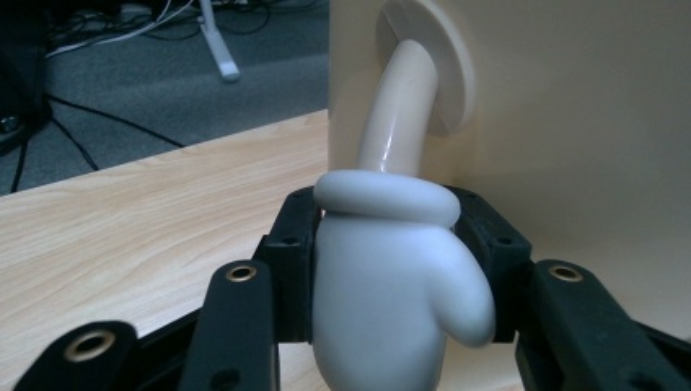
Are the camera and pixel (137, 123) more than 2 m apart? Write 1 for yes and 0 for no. 0
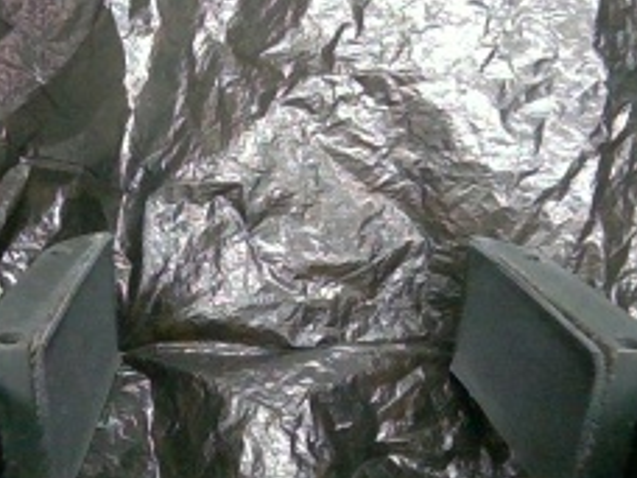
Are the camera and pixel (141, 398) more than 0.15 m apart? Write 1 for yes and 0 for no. 0
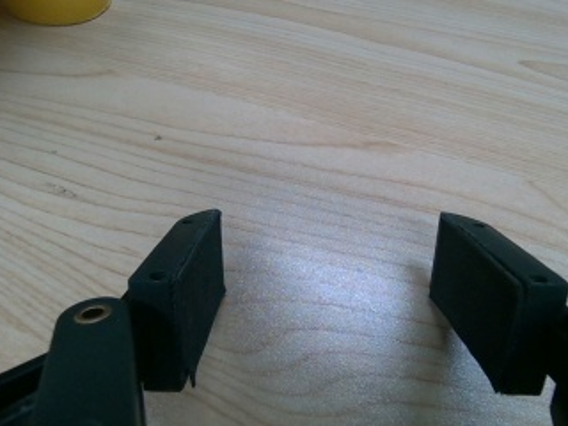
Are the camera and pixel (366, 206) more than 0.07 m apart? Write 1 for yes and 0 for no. 1
